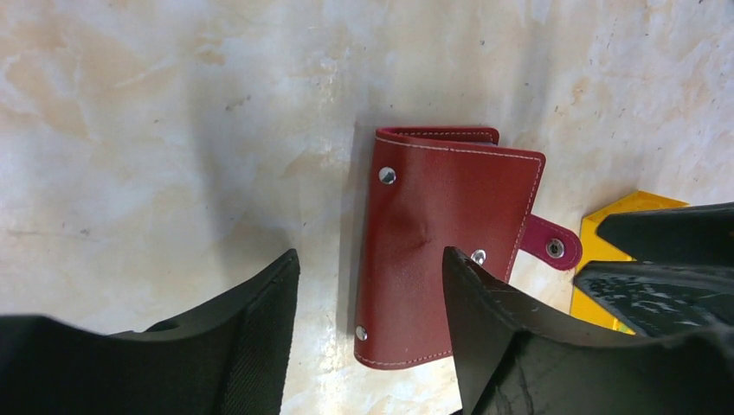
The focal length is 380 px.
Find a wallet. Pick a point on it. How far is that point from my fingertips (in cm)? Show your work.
Where the fingertips would meet: pixel (373, 256), depth ≈ 14.9 cm
Wallet: pixel (452, 190), depth ≈ 15.3 cm
Ahead = object depth - fingertip depth = 15.3 - 14.9 = 0.4 cm
Right of the fingertips ≈ 3.2 cm
Down from the fingertips ≈ -2.6 cm
Straight-line distance = √(ahead² + right² + down²) = √(0.4² + 3.2² + (-2.6)²) = 4.1 cm
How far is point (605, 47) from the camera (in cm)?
20.0
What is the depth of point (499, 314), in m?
0.084
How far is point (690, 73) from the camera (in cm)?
24.8
